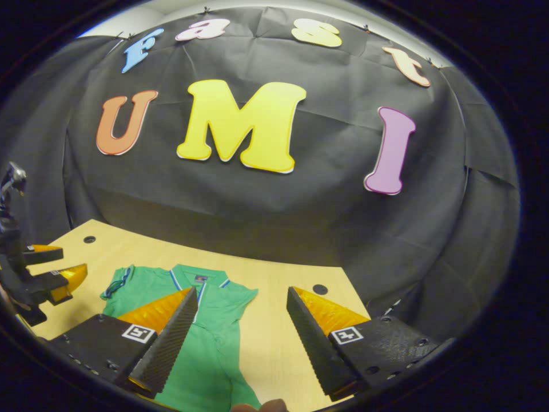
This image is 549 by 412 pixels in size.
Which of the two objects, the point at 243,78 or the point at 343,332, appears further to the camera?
the point at 243,78

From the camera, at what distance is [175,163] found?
0.48m

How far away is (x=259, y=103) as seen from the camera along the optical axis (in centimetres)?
43.9

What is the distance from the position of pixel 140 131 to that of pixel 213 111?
264 mm

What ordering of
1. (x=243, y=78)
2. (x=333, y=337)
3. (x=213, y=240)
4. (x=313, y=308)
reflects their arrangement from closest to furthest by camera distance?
(x=333, y=337), (x=313, y=308), (x=243, y=78), (x=213, y=240)

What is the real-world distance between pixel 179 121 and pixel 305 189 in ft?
1.44

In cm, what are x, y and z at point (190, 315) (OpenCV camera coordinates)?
(-6.1, 9.7, 10.7)

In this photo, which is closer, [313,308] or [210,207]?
[313,308]

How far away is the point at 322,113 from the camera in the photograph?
1.456 feet

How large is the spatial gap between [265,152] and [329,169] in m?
0.18

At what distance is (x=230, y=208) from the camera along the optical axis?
1.684 feet

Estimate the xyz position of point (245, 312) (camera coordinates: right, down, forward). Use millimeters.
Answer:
(-60, 295, 377)

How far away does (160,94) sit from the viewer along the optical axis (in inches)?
16.36

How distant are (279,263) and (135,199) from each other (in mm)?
577

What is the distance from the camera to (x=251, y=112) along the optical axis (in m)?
0.45

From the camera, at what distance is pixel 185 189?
0.50 metres

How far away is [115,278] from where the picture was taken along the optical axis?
31.1 cm

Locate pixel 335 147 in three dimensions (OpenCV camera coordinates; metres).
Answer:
(0.174, -0.180, 0.466)

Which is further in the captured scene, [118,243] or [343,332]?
[118,243]

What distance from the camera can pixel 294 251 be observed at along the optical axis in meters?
0.60

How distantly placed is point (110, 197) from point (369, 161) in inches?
35.74

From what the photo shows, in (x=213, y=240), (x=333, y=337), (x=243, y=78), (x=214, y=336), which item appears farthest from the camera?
(x=213, y=240)

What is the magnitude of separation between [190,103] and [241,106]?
0.534 feet
